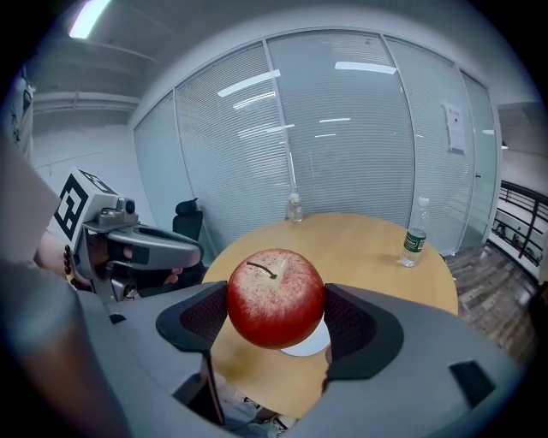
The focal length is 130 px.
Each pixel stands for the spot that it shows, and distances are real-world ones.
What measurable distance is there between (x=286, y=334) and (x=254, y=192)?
109.7 cm

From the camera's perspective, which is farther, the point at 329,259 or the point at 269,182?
the point at 269,182

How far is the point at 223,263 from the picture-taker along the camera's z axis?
0.54m

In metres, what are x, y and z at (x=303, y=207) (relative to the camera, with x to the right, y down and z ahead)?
(0.235, -0.100, 1.057)

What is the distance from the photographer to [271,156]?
3.157 ft

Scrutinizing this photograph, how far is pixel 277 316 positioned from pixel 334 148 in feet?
3.48

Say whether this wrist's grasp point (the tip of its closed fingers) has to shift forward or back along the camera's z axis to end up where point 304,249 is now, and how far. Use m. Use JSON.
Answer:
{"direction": "forward", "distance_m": 0.438}

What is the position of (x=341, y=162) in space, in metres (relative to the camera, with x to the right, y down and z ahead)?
(0.493, -0.429, 0.862)

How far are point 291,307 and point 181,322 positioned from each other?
5.4 centimetres

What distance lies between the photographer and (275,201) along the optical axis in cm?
109.3

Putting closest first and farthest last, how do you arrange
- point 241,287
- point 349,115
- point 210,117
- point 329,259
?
point 241,287 < point 329,259 < point 349,115 < point 210,117

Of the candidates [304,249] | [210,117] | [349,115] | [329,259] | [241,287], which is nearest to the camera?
[241,287]

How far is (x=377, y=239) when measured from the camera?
489mm

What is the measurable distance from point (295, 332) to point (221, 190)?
126.3 cm

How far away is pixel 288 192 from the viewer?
1.04 m

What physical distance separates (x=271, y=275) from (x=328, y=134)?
1.06m

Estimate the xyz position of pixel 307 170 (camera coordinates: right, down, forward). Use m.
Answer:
(0.250, -0.376, 0.945)

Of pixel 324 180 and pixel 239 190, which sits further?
pixel 239 190

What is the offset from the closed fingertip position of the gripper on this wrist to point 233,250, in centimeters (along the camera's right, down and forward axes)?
(-20.7, 10.4, 52.8)

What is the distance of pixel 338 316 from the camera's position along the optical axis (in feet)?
0.20

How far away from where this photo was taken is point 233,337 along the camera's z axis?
241 millimetres

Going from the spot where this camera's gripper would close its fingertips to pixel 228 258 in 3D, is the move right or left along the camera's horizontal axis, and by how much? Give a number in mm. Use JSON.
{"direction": "left", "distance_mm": 211}

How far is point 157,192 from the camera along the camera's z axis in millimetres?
1375

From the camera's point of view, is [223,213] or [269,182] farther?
[223,213]

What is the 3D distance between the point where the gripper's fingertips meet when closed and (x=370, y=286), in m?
0.36

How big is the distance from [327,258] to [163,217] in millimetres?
2072

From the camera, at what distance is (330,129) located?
0.80 m
